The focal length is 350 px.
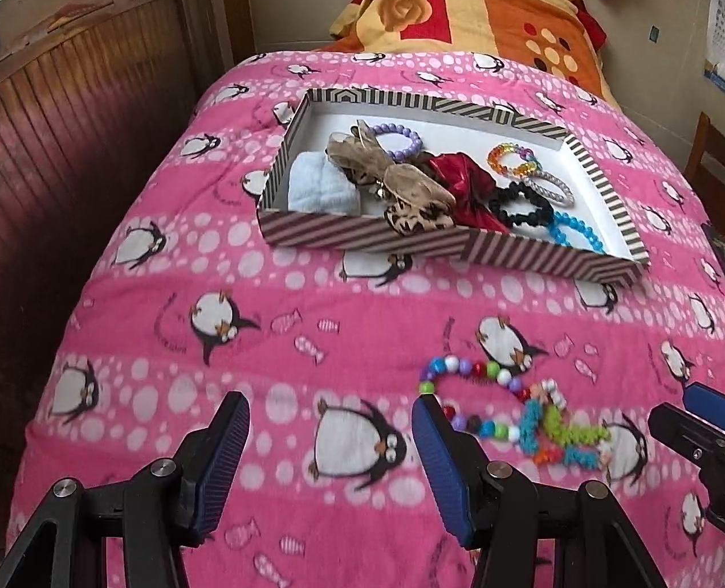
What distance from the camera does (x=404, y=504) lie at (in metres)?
0.158

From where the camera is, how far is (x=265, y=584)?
0.413 ft

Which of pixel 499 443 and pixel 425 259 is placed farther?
pixel 425 259

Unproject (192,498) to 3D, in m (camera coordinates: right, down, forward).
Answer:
(-0.038, 0.046, 0.063)

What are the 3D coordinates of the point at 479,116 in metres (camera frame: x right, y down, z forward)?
(0.142, -0.212, 0.364)

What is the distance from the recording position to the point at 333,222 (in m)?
0.229

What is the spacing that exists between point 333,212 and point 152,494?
20.1 centimetres

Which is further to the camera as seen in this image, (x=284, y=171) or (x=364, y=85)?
(x=364, y=85)

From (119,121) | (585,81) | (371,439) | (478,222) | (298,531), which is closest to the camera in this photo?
(298,531)

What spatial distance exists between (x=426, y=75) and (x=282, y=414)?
0.491 meters

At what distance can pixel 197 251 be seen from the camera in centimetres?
24.8

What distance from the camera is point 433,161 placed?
287 millimetres

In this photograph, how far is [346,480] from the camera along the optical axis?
165 millimetres

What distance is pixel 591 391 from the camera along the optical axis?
0.199 meters

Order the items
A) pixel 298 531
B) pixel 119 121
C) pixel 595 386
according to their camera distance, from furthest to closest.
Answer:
pixel 119 121, pixel 595 386, pixel 298 531

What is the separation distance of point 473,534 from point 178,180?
34.3cm

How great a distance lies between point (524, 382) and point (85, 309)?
0.322 meters

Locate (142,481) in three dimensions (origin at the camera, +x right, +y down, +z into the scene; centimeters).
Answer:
(-5.1, 4.3, 6.1)

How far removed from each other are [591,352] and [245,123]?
0.399 meters

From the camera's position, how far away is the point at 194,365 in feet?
0.632

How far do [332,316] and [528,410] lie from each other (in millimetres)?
134

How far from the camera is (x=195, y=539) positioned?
5.6cm

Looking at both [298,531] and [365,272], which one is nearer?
[298,531]
